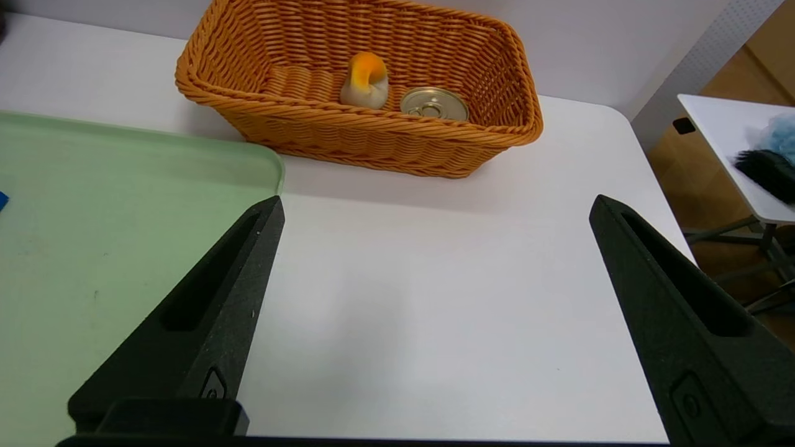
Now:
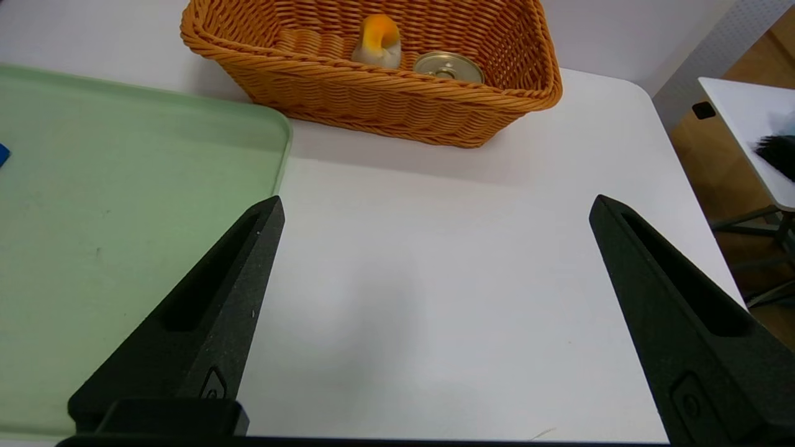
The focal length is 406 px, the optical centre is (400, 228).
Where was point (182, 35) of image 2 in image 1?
[177, 82]
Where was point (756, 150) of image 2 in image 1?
[735, 164]
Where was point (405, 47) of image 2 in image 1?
[392, 81]
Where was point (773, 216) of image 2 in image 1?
[757, 225]
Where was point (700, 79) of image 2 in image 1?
[680, 96]
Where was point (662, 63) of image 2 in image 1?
[639, 89]
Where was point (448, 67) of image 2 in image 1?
[434, 102]
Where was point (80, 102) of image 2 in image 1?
[76, 144]
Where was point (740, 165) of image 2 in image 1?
[721, 177]
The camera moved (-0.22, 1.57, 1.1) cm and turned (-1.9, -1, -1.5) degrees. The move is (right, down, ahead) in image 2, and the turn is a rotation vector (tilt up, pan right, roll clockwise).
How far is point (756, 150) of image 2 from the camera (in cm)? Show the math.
Match in image 1: (735, 164)
Lens distortion: small
Corrected for the turn = (735, 164) rotated by (1.9, 1, 1.5) degrees = (751, 158)
Shift in y = 158 - 150 = 8 px, too small to triangulate
Depth by eye: about 89.6 cm
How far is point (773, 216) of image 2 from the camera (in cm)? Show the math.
Match in image 1: (757, 225)
Lens distortion: small
Corrected for the turn = (757, 225) rotated by (1.9, 1, 1.5) degrees = (770, 221)
Shift in y = 221 - 216 = 5 px, too small to triangulate
Depth by eye: about 147.1 cm
